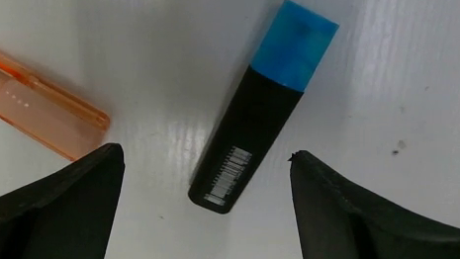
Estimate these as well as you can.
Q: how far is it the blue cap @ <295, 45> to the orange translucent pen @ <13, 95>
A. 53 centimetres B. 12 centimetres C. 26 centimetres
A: B. 12 centimetres
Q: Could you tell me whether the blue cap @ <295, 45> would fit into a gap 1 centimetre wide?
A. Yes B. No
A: B. No
